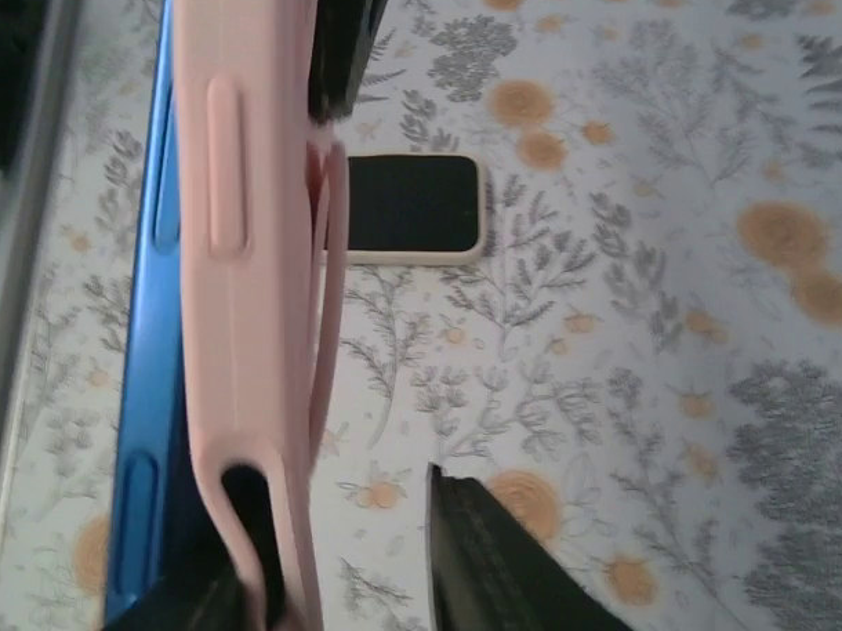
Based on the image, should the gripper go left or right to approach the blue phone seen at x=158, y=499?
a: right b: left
b
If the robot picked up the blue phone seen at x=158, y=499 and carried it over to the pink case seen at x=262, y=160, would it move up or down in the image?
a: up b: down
a
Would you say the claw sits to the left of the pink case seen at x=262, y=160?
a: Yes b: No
b
